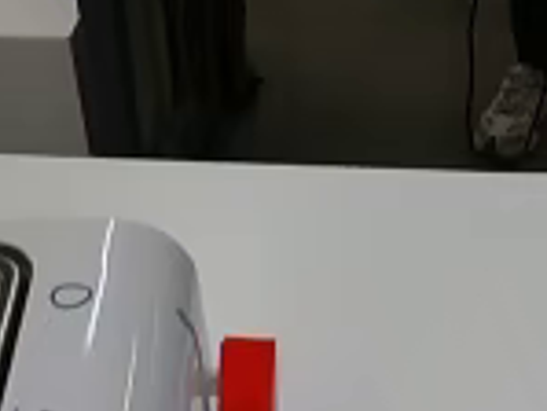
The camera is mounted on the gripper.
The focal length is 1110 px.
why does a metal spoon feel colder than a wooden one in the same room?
Metal conducts heat away from your hand faster than wood does, even though both are at the same temperature.
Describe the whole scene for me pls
A glossy white appliance with rounded edges, possibly a toaster, sits at the lower left of a white tabletop, with a bright red block-shaped piece at its side. Past the table edge there's a dark floor, some dark hanging material and what looks like a patterned shoe at the upper right.
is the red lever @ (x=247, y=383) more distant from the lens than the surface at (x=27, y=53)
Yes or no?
No
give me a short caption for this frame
Glossy toaster-like appliance on a white tabletop
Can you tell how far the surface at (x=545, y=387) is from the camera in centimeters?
58.3
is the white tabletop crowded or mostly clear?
It's mostly clear, with the visible items grouped at the lower left.
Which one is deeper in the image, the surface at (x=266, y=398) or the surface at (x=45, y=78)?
surface at (x=45, y=78)
